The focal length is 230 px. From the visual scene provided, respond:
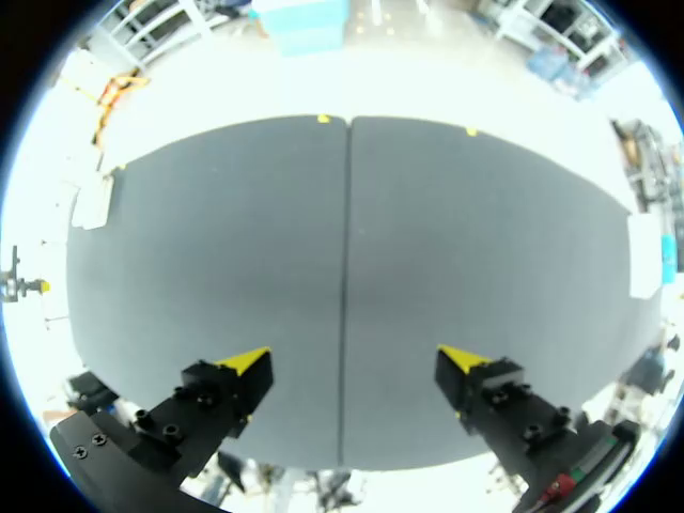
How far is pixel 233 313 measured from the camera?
1.077ft

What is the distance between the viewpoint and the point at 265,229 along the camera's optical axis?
0.329 metres

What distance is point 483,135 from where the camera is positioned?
0.332 meters

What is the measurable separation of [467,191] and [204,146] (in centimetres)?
49.2

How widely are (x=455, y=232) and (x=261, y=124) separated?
0.385 meters

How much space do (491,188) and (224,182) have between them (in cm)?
46.4

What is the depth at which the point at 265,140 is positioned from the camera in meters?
0.329

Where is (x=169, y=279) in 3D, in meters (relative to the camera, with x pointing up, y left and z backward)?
(-0.024, 0.348, -0.328)

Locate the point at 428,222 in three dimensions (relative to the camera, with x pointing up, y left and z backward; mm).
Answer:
(67, -114, -331)

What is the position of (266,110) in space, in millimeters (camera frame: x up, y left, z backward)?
(291, 161, -329)

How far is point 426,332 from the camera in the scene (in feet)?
1.084

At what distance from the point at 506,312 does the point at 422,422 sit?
24.9cm

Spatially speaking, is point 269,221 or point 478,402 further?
point 269,221

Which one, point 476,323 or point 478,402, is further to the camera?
point 476,323

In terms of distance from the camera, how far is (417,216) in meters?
0.331

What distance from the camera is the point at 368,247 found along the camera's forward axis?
330 millimetres

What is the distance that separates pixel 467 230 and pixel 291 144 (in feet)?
1.053

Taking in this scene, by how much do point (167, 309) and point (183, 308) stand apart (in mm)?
50

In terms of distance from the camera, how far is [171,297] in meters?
0.328

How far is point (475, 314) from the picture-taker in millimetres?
331
